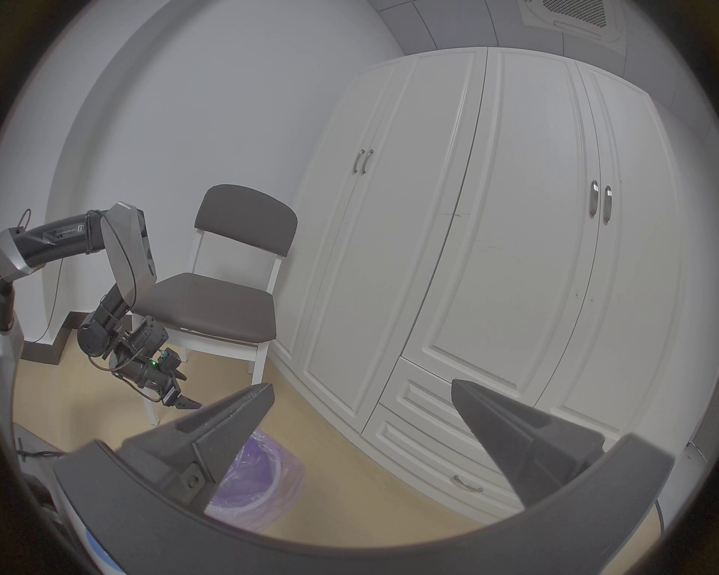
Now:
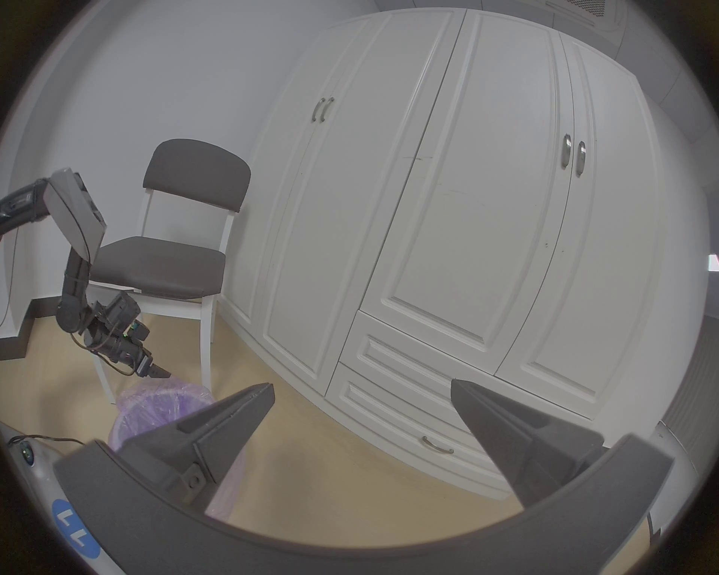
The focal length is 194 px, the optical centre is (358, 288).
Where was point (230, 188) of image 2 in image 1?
[277, 235]
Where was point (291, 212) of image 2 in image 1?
[335, 260]
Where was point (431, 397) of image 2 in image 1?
[465, 439]
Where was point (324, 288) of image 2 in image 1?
[367, 333]
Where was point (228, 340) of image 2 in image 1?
[268, 372]
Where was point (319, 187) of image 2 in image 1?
[363, 238]
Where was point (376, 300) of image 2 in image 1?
[418, 348]
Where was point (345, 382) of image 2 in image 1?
[382, 421]
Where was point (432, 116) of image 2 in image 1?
[468, 171]
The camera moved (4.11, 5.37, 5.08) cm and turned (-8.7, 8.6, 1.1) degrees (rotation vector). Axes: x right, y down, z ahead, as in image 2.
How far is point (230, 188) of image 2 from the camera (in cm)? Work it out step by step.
Same point in image 1: (277, 235)
Lens distortion: too large to triangulate
Depth ≈ 57.0 cm
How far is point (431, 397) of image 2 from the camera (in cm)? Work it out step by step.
Same point in image 1: (465, 439)
Lens distortion: too large to triangulate
Depth ≈ 46.3 cm
